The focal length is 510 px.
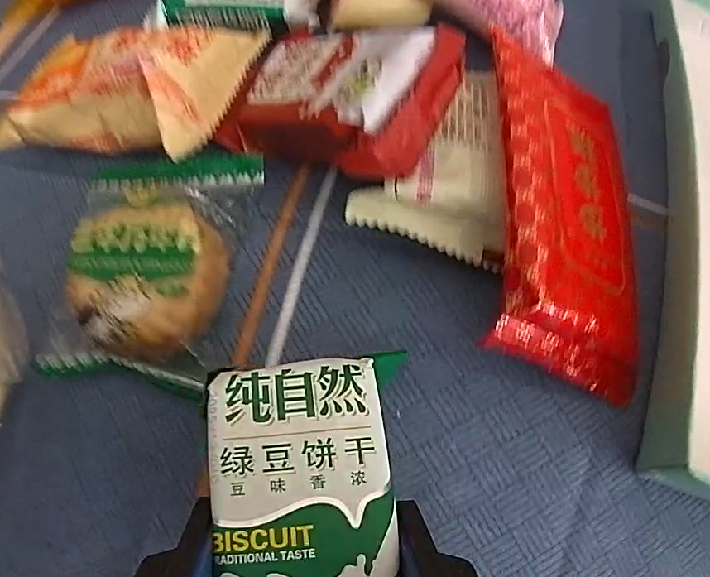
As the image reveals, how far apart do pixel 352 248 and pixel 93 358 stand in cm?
8.9

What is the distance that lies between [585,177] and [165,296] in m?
0.128

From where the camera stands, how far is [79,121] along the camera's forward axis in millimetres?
162

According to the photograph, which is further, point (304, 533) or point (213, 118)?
point (213, 118)

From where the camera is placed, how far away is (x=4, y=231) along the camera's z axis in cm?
17.1

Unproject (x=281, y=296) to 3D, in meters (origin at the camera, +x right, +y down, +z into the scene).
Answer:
(-0.022, 0.002, 0.153)

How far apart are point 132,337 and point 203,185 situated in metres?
0.053

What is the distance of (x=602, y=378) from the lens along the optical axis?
0.431ft

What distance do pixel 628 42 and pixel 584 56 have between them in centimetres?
3.2

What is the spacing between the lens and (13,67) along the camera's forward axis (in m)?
0.214

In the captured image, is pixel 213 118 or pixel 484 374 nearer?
pixel 484 374

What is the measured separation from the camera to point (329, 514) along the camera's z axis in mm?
95

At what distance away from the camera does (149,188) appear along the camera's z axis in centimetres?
15.3

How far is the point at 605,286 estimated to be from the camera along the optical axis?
131 mm

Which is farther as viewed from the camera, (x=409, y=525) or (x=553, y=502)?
(x=553, y=502)

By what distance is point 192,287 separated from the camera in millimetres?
136

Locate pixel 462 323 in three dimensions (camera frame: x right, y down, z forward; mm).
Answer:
(32, 10, 147)
